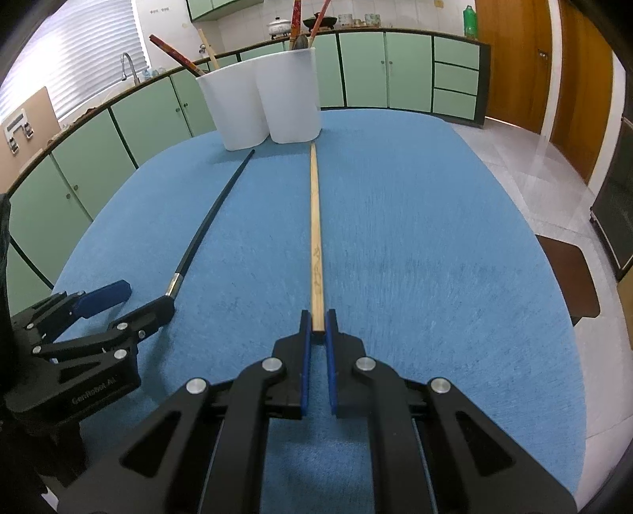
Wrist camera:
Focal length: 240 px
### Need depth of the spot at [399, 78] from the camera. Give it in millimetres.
Roughly 1408 mm from the viewpoint.

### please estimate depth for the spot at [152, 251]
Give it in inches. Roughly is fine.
Roughly 8 in.

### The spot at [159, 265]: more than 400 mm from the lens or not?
nope

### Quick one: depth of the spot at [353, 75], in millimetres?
Close to 1511 mm.

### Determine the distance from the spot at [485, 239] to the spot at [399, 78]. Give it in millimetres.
Just about 1931 mm.

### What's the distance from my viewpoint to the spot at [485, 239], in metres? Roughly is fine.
Somewhere near 0.15 m.

